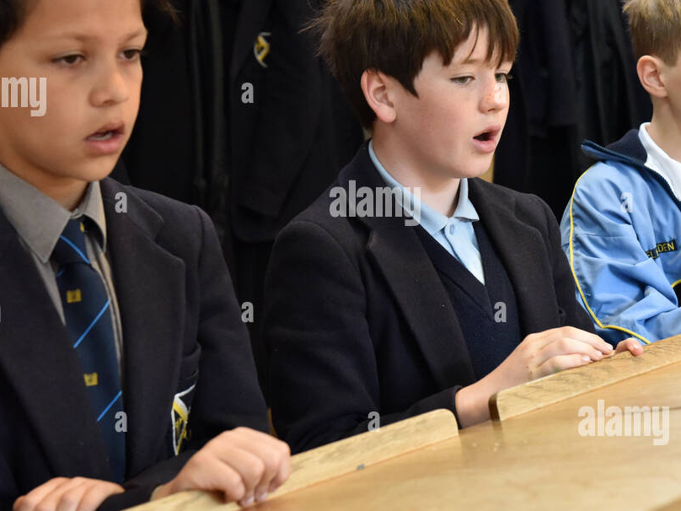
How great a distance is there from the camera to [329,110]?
132 inches

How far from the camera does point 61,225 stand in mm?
1331

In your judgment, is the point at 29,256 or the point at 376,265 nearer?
the point at 29,256

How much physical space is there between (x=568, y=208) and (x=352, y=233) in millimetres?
670

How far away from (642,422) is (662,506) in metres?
0.24

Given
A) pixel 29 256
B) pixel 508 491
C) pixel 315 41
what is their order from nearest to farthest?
pixel 508 491 → pixel 29 256 → pixel 315 41

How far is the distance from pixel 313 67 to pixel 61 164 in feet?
6.71

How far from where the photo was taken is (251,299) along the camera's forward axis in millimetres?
3429

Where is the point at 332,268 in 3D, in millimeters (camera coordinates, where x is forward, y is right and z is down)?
(1638, -12, 20)

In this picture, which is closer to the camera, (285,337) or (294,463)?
(294,463)

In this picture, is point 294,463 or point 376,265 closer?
point 294,463

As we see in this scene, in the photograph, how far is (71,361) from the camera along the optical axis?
1.28 meters

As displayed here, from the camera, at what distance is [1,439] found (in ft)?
4.19

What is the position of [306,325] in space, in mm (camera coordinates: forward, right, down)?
(1636, -51, 104)

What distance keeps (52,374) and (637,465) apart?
66 centimetres

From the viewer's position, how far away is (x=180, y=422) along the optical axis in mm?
1443

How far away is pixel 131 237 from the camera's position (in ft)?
4.64

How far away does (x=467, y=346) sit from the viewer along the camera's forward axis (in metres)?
1.70

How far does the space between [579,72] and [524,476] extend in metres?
2.99

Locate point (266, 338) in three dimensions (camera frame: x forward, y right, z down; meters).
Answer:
(1.70, -0.11, 0.13)

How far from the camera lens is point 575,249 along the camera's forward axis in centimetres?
210

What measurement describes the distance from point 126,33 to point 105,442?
1.63 feet

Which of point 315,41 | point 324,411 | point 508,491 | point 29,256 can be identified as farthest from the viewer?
point 315,41
